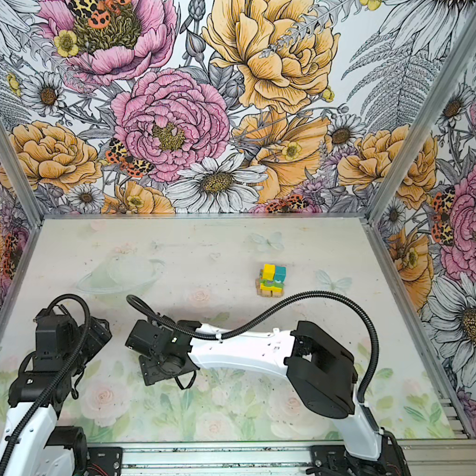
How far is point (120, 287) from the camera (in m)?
1.057
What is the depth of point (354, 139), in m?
1.052
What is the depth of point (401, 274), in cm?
113.6
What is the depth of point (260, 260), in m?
1.123
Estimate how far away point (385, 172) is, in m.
1.145
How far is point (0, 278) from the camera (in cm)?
105.5
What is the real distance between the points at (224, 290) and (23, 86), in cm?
78.1
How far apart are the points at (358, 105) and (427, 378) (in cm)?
73.8
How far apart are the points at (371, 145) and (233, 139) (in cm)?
41.8
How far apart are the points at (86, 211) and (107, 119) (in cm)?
38.2
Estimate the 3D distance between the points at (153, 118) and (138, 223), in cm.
37.5
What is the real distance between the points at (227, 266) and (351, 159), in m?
0.511
